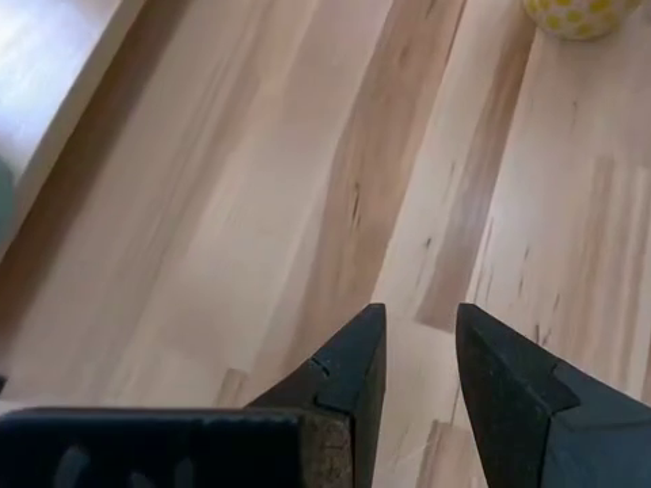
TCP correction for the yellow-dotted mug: right: 0.090 meters, then up: 0.091 meters
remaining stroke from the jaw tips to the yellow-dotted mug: 0.164 meters
